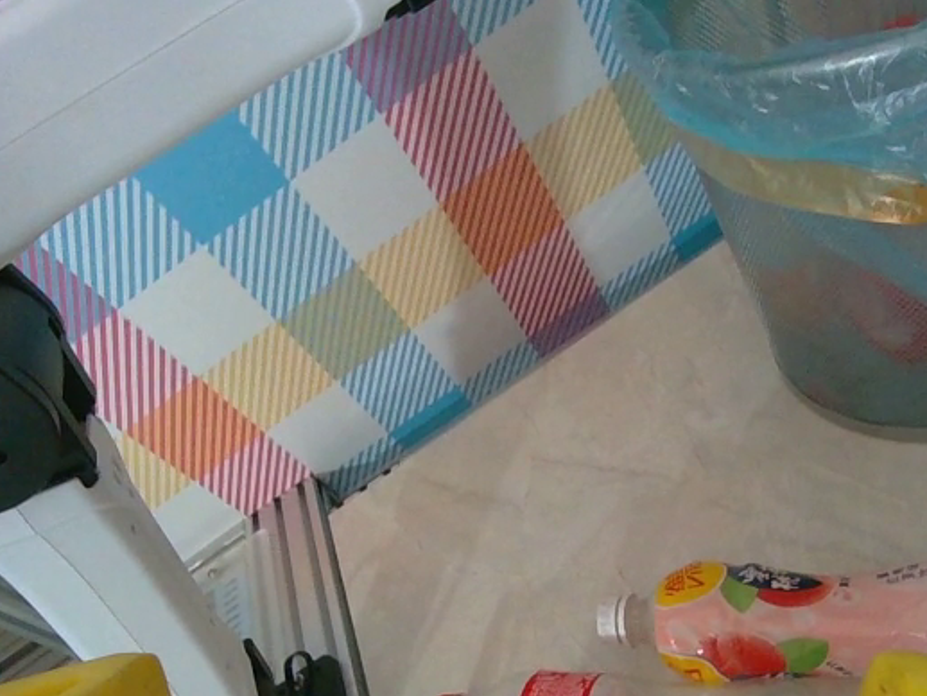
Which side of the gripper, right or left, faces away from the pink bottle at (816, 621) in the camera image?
left

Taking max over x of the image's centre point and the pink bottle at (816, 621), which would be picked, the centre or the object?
the object

